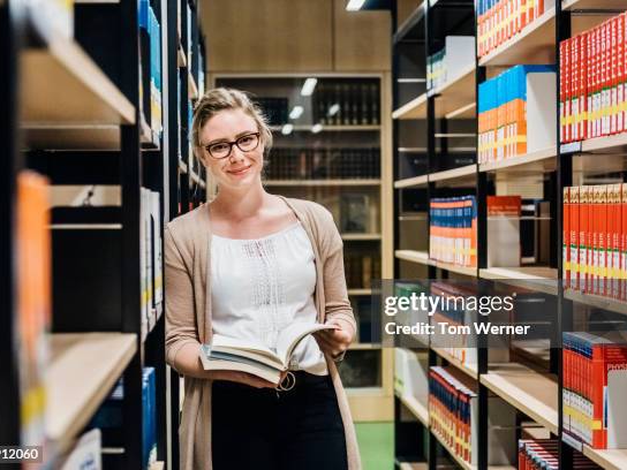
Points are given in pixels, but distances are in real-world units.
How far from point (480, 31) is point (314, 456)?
1.98 metres

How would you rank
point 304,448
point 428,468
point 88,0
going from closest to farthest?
point 88,0 < point 304,448 < point 428,468

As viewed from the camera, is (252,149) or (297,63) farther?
(297,63)

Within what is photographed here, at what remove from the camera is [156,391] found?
2.13 m

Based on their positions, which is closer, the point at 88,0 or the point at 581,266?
the point at 88,0

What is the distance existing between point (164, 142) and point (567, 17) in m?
1.24

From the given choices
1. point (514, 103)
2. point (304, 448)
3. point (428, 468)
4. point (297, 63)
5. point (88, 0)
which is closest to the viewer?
point (88, 0)

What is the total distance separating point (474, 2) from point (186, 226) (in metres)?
2.00

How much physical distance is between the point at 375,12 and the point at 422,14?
1648 millimetres

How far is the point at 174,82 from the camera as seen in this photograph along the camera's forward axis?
8.50ft

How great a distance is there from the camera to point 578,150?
220 cm

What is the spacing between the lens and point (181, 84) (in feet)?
10.6

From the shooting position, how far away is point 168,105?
8.51 feet

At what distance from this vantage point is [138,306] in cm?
135

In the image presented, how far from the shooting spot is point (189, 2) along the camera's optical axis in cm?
358

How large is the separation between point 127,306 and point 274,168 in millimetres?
4457

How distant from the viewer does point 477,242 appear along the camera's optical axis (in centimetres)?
320

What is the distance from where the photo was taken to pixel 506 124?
2884mm

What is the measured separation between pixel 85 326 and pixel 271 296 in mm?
790

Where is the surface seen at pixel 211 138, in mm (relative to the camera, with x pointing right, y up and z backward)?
(-275, 260, -2111)

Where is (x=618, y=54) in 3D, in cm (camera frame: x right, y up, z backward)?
(78, 46, -202)

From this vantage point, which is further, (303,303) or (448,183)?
(448,183)

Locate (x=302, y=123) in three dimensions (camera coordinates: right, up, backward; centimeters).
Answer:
(-8, 82, -578)
